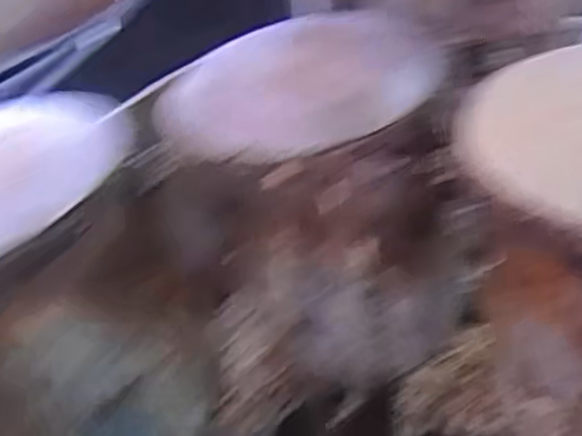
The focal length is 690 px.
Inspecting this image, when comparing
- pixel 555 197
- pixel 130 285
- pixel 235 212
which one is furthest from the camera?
pixel 130 285

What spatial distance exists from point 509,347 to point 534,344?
4.4 centimetres

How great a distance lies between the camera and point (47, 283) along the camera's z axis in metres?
0.939

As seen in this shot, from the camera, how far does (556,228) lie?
25.98 inches

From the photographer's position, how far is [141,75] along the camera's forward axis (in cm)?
186.5

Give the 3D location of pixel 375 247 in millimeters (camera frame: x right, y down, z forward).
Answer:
(123, 41, 974)

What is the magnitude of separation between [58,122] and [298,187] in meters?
0.438

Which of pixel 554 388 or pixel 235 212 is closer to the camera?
pixel 554 388

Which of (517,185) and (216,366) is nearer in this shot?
(517,185)

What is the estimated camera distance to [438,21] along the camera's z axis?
122.5 centimetres

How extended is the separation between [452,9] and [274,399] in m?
0.759

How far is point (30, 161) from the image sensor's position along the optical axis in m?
1.097

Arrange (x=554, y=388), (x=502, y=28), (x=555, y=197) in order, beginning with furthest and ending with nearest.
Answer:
(x=502, y=28) > (x=554, y=388) > (x=555, y=197)

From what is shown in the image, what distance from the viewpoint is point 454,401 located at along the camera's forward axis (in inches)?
42.61

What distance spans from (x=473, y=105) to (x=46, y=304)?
59.0 cm

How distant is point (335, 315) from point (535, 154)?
0.408 meters

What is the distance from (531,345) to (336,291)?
11.48 inches

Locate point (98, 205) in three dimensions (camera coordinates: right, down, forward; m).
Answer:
(-0.235, -0.018, 0.924)

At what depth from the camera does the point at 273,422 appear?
3.845ft

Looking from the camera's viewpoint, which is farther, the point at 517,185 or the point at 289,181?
the point at 289,181

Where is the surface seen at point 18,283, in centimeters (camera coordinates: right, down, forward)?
(-32.2, 7.7, 91.4)

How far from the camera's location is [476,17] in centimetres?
122.6

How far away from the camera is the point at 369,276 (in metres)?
1.003
